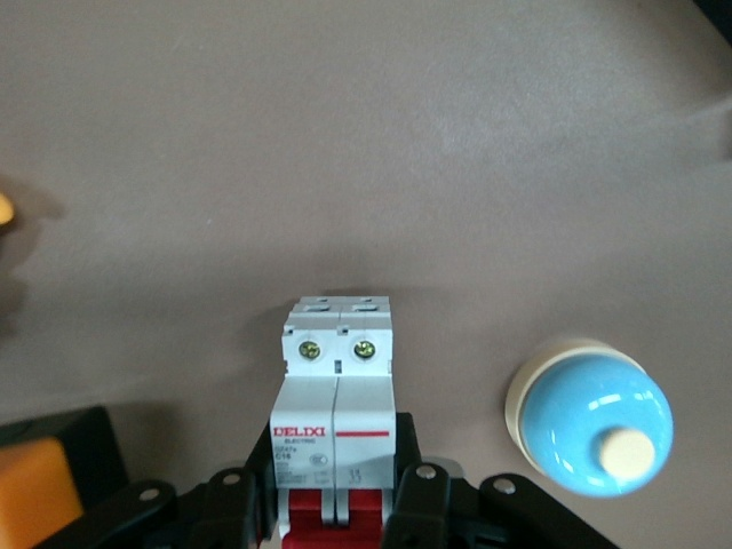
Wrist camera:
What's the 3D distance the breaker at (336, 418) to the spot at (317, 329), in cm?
2.9 cm
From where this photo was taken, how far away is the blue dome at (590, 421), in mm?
166 mm
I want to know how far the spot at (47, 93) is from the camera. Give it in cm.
18.0 cm
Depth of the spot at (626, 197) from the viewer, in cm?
19.0 cm
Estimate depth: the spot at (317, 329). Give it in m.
0.140 m
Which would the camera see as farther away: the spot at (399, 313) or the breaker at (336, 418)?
the spot at (399, 313)
